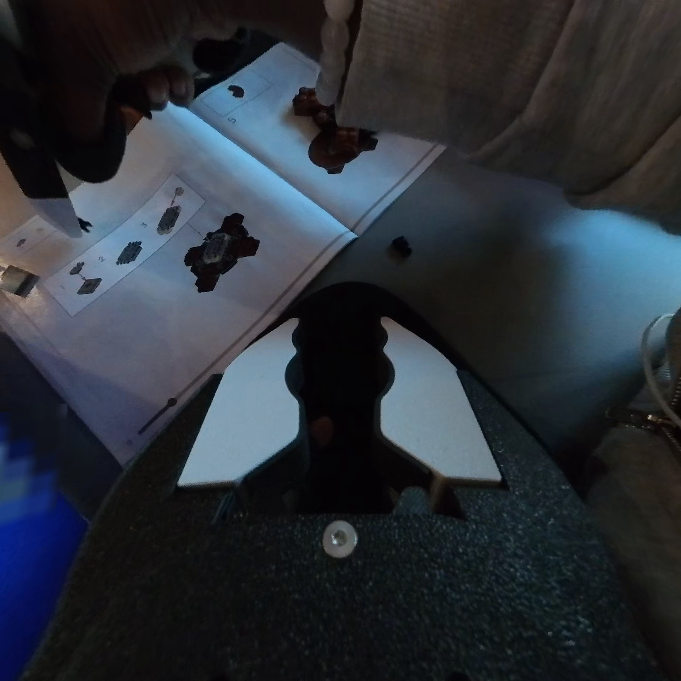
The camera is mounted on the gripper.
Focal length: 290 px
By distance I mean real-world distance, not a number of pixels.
The segment joining pixel [255, 70] and pixel [514, 302] has a length of 28 centimeters.
Between pixel [387, 51] and pixel [520, 591], the one that comes first in depth is pixel [520, 591].
The depth of pixel [77, 544] is 14 centimeters.
The z-distance from the camera to pixel [514, 302] is 19 centimeters.
The depth gap between pixel [151, 310] and the farther pixel [255, 70] is 6 centimeters.
